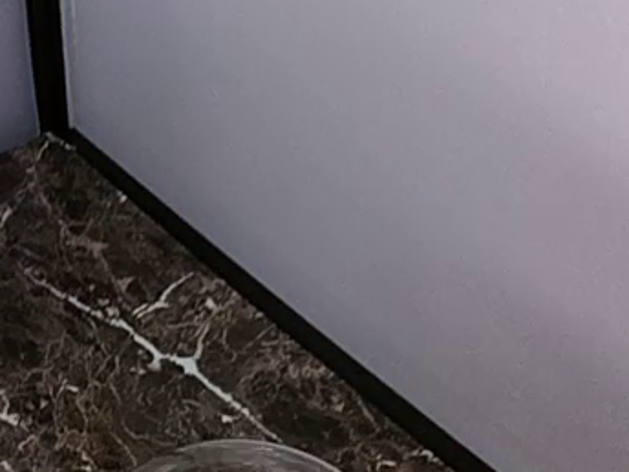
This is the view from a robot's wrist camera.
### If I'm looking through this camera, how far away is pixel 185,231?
Pixel 185,231 sits about 0.64 m away.

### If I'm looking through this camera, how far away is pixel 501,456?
Pixel 501,456 sits about 0.47 m away.

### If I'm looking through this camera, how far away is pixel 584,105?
Pixel 584,105 sits about 0.31 m away.

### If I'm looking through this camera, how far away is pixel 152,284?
Pixel 152,284 sits about 0.54 m away.

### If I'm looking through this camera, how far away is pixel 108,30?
Pixel 108,30 sits about 0.58 m away.

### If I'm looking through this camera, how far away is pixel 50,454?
Pixel 50,454 sits about 0.41 m away.

